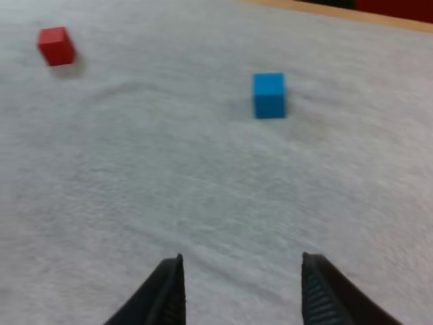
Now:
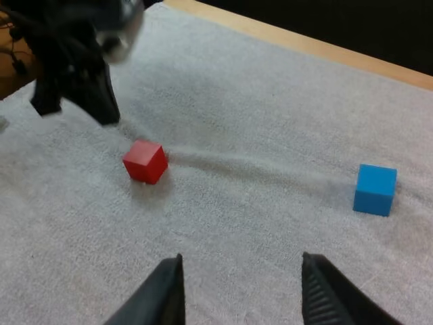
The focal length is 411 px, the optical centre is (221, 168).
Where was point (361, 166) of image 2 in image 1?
[253, 75]
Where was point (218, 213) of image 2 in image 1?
[132, 146]
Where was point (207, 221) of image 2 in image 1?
[122, 155]
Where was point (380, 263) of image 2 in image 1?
[286, 155]
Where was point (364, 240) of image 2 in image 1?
[269, 140]
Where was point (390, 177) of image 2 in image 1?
[278, 80]
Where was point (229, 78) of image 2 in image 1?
[117, 26]
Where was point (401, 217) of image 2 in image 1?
[296, 116]
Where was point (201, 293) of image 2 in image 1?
[131, 216]
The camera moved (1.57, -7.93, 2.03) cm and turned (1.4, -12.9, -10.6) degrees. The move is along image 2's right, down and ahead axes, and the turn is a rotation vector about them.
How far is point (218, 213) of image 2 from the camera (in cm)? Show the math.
In image 1: (132, 146)
Lens distortion: small
With the camera's turn undone = (132, 146) rotated by (-1.4, 12.9, 10.6) degrees = (230, 149)
Disparity in y = 149 - 213 = -64 px
Pixels from centre = 149 - 168 = -19 px
Depth = (focal length * move down - pixels from centre * move ahead) / disparity = (411 * (-7.93) - (-19) * 2.03) / (-64) = (-3259.23 - (-38.57)) / (-64) = -3220.66 / (-64) = 50.3 cm
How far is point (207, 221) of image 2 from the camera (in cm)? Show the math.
In image 1: (122, 155)
Lens distortion: small
With the camera's turn undone = (122, 155) rotated by (-1.4, 12.9, 10.6) degrees = (219, 156)
Disparity in y = 156 - 221 = -65 px
Pixels from centre = 156 - 168 = -12 px
Depth = (focal length * move down - pixels from centre * move ahead) / disparity = (411 * (-7.93) - (-12) * 2.03) / (-65) = (-3259.23 - (-24.36)) / (-65) = -3234.87 / (-65) = 49.8 cm
